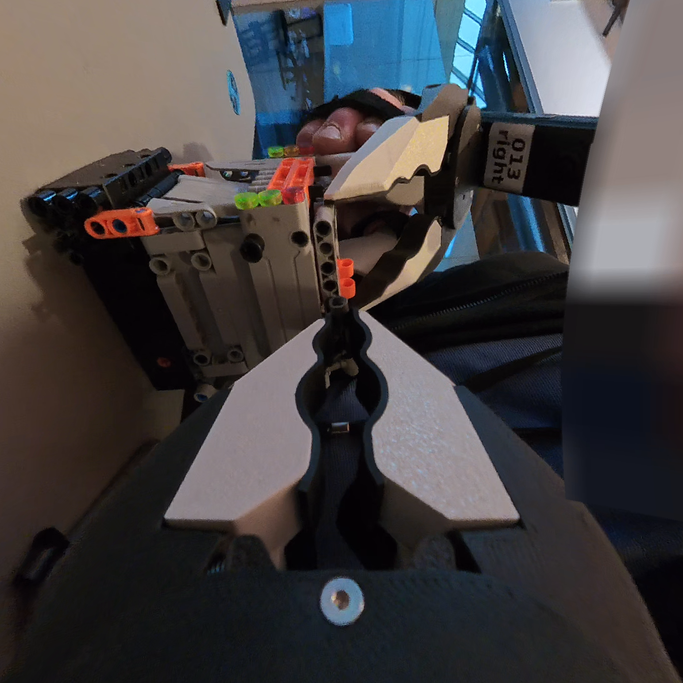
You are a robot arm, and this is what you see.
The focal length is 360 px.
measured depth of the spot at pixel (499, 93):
349.6 centimeters.
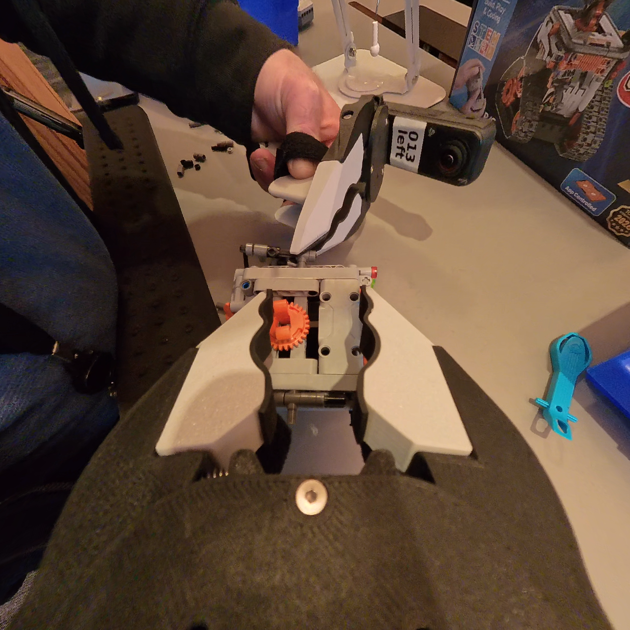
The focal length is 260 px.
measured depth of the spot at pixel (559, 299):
25.1 centimeters.
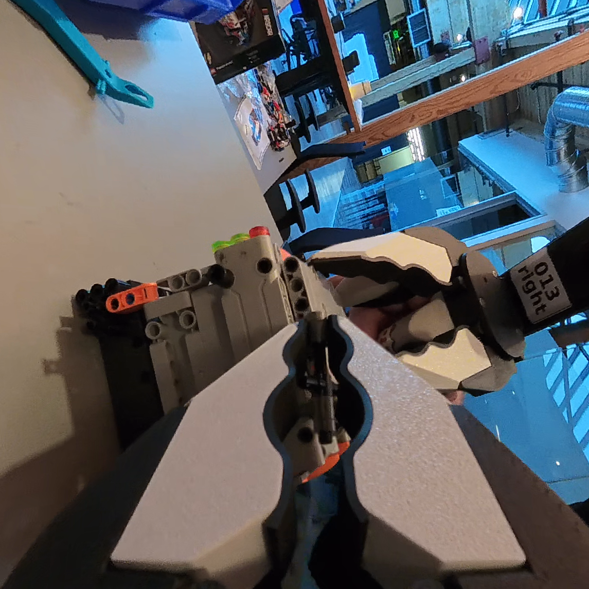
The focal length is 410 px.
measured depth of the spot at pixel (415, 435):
8.1 centimeters.
